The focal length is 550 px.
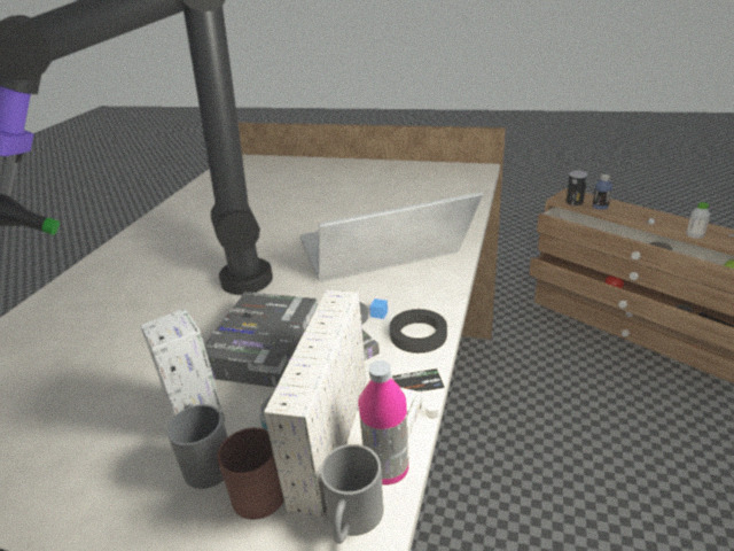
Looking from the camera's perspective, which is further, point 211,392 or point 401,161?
point 401,161

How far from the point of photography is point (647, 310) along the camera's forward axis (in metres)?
1.927

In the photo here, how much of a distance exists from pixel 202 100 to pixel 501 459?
1.359 metres

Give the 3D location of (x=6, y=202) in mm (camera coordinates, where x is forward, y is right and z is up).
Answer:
(1016, -672, 136)

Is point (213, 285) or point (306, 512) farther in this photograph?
point (213, 285)

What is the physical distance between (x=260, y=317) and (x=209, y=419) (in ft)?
0.910

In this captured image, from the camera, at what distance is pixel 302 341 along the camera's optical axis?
78.0cm

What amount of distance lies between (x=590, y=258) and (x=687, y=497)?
860 mm

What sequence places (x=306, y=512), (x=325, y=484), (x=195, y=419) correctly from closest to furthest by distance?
(x=325, y=484) → (x=306, y=512) → (x=195, y=419)

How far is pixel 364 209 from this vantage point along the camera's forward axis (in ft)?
5.265

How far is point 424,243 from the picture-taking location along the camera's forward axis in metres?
1.269

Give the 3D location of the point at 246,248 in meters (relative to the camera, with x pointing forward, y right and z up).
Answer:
(1.206, -0.267, 0.060)

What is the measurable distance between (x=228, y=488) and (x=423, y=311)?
1.723ft

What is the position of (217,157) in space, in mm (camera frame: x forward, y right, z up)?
(1109, -304, 239)

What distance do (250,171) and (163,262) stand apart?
631 millimetres

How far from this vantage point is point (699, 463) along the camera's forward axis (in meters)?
1.664

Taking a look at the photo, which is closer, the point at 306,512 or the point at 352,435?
the point at 306,512

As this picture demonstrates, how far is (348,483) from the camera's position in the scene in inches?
31.13

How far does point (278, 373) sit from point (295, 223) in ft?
2.221

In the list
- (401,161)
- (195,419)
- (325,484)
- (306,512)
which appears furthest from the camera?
(401,161)

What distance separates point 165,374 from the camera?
823 mm

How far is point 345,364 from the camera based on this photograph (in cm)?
82.8

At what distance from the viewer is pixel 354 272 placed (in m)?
1.289
